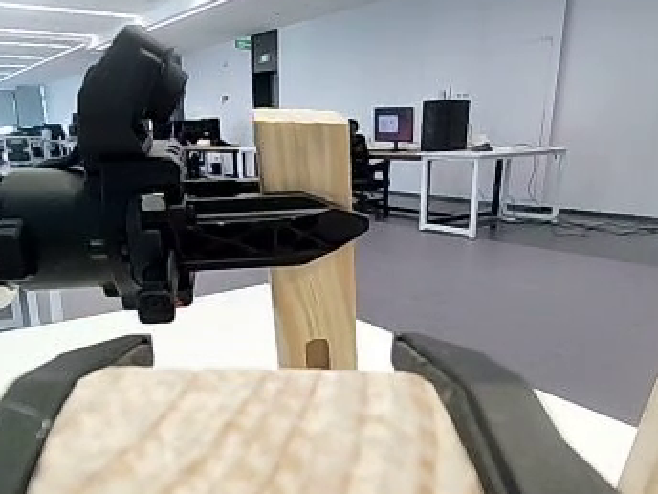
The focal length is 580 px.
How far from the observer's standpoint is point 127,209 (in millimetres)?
212

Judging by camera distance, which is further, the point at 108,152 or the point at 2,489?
the point at 108,152

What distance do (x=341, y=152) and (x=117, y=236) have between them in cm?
9.2

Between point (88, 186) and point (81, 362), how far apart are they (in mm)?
156

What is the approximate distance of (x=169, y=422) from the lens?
0.216ft

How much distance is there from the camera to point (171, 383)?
0.072m

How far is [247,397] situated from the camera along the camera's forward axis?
0.231 ft

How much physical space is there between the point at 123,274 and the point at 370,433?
0.565ft

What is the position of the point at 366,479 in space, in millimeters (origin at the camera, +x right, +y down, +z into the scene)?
(4, 25, 61)

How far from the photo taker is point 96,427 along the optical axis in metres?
0.064

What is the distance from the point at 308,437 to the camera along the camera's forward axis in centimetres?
6.5

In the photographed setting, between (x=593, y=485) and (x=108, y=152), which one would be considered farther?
(x=108, y=152)

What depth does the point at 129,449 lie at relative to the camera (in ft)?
0.204

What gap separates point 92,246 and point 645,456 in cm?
22.1

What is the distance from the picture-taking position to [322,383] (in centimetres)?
7.3

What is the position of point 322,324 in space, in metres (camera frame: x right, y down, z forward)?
(-0.003, 0.034, 0.250)

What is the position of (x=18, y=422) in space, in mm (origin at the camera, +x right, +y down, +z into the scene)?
(-36, 20, 63)

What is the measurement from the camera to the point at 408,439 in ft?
0.216
